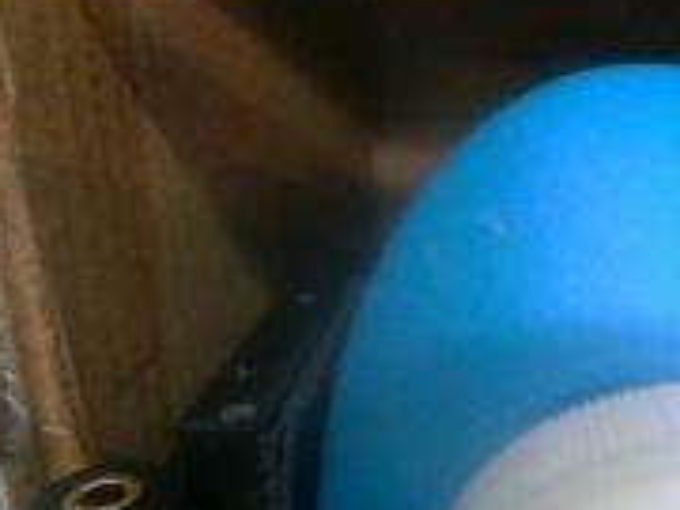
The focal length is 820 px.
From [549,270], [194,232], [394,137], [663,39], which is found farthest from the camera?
[394,137]

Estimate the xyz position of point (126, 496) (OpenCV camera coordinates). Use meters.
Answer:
(-0.016, 0.019, 0.070)

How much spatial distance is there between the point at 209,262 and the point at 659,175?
4.8 centimetres

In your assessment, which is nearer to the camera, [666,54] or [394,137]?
[666,54]

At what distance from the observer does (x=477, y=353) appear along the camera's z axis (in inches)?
2.76

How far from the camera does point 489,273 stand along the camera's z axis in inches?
2.79

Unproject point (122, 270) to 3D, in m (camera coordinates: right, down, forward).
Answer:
(-0.018, 0.001, 0.074)

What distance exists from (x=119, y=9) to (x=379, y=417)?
0.048m

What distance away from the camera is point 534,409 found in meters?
0.067

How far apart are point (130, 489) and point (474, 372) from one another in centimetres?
2.9

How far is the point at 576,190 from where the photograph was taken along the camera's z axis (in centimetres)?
6.9

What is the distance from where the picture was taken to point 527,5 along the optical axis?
0.205 meters

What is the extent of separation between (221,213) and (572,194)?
0.042 metres

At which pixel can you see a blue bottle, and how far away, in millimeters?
[659, 375], 64 millimeters

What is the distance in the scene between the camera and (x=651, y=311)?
65 millimetres

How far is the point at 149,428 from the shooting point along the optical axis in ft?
0.259

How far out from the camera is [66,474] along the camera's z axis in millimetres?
70

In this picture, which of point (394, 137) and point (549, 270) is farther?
point (394, 137)
